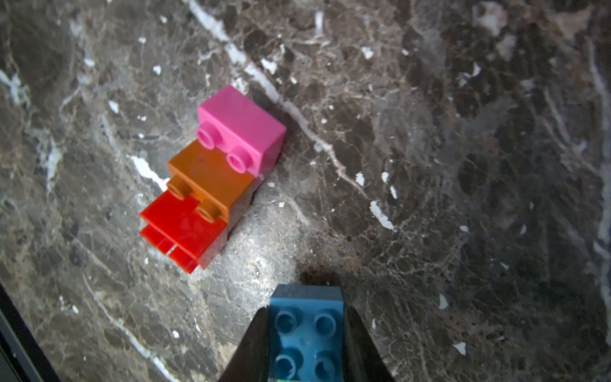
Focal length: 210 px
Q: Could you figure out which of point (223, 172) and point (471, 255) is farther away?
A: Point (471, 255).
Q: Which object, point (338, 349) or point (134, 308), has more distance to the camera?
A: Point (134, 308).
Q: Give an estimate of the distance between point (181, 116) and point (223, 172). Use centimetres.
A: About 5.6 centimeters.
